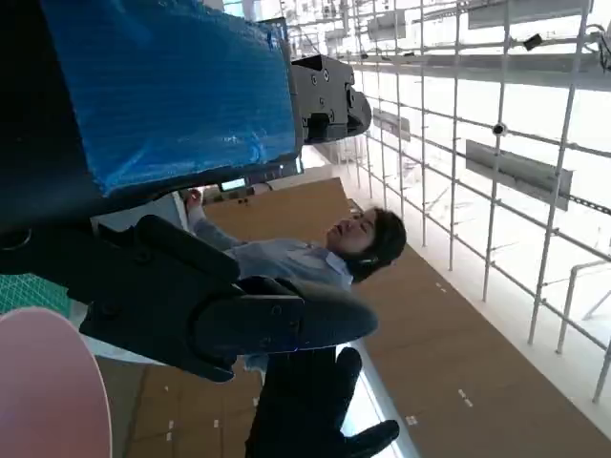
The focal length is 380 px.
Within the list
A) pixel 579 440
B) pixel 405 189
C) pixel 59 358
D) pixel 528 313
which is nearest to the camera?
pixel 59 358

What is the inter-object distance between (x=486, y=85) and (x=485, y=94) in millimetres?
75

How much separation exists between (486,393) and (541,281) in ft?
3.51

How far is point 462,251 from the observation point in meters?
3.69

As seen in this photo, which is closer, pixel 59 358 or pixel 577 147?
pixel 59 358

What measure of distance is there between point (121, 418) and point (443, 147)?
3.53 metres

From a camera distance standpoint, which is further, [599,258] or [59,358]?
[599,258]

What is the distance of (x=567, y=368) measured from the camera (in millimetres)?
2478

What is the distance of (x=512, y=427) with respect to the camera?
2140 millimetres

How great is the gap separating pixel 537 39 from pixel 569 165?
841 mm

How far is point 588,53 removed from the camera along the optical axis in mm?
2118

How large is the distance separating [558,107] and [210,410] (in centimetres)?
299.8

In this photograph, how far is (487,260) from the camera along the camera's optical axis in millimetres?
3375

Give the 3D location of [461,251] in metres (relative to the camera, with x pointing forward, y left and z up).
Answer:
(3.704, -1.561, -0.199)

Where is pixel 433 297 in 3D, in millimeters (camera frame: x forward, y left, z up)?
(3086, -1070, -544)

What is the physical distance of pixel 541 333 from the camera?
2720mm

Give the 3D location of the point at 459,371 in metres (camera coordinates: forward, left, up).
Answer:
(2.477, -1.035, -0.934)

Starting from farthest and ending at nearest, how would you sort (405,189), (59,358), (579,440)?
(405,189)
(579,440)
(59,358)

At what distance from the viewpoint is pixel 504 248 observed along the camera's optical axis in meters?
3.24

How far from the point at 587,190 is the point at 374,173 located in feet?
10.05

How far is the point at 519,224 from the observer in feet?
9.90

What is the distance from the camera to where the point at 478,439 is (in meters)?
2.10

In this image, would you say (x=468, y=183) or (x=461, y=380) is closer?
(x=461, y=380)
